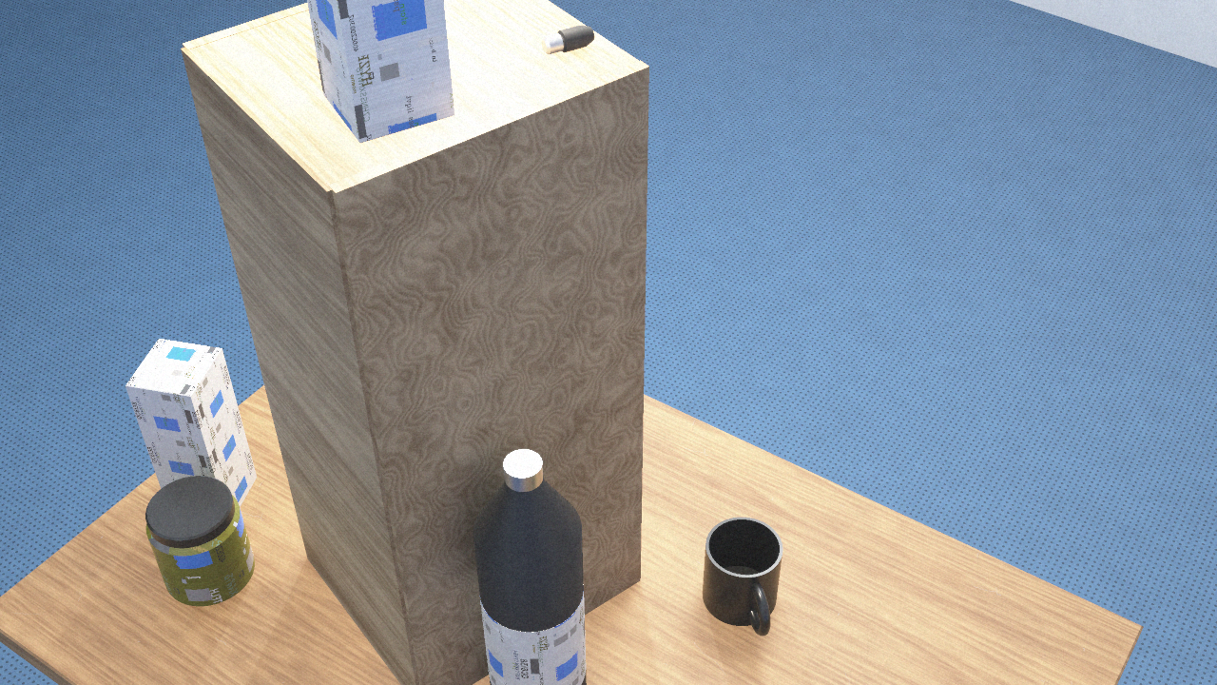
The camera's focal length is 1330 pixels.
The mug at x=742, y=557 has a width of 69 millimeters.
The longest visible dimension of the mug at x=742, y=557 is 103 millimeters.
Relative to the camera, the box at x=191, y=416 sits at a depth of 1274 millimeters.
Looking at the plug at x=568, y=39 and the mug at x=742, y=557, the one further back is the mug.
